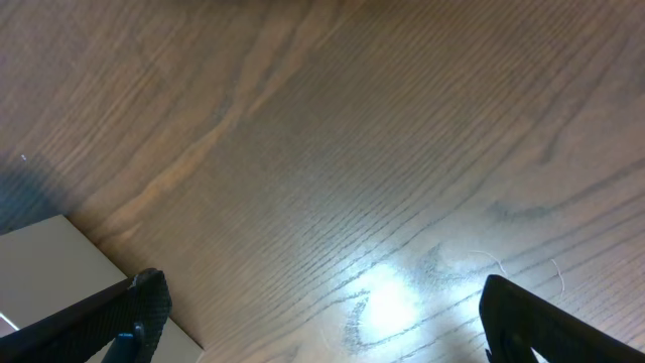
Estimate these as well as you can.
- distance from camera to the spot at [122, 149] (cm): 28.3
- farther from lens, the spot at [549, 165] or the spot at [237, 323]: spot at [237, 323]
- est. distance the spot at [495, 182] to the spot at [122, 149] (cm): 31.1
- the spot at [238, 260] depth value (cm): 29.3
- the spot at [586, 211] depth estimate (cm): 24.9
